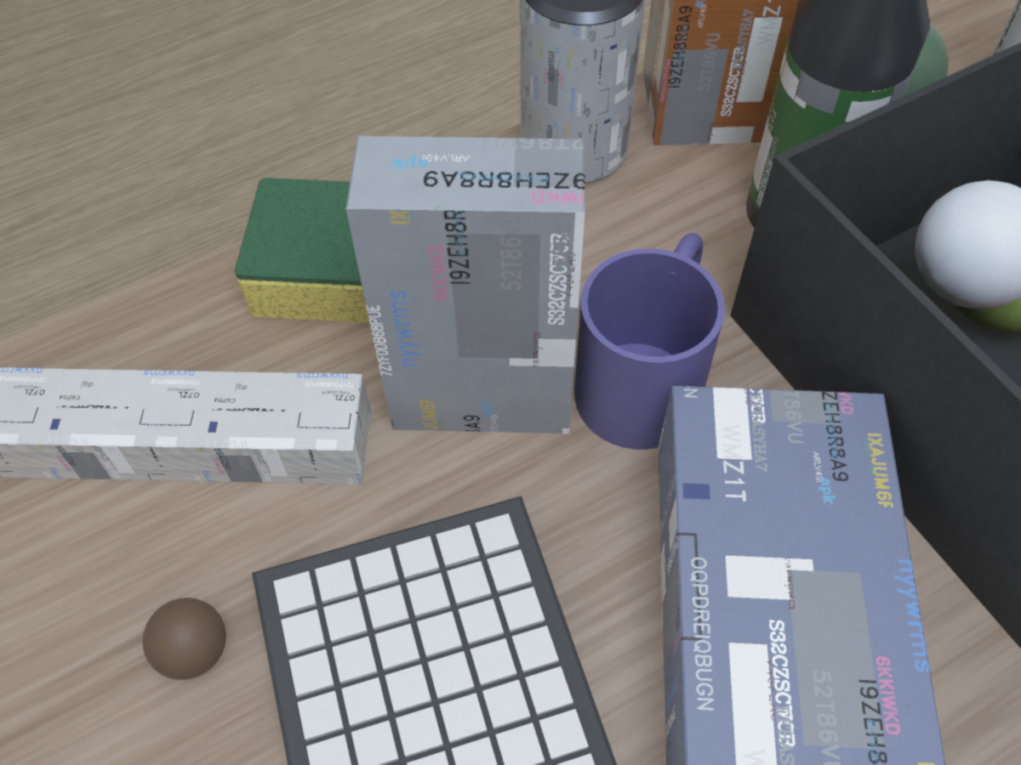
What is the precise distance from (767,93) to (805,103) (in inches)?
3.88

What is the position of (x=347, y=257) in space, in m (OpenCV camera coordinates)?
(-0.085, -0.066, 0.544)

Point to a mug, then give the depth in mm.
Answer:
(646,323), 538 mm

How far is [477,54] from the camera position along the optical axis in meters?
1.820

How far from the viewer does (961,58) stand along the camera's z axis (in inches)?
26.80

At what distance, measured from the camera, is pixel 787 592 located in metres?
0.418

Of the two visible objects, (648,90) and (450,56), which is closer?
(648,90)

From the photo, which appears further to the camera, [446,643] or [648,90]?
[648,90]

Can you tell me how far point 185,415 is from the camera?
19.52 inches

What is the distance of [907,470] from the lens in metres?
0.483

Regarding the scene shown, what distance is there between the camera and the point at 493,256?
1.356 ft

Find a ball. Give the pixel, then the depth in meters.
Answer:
(184, 638), 0.439 meters

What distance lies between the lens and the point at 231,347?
0.561 m

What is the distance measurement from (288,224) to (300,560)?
185 millimetres

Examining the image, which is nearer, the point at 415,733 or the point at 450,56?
the point at 415,733

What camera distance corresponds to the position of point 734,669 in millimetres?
401

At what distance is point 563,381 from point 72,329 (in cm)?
27.8

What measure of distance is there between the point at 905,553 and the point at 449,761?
206 mm

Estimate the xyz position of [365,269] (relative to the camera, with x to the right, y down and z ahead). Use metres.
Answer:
(-0.059, -0.046, 0.423)
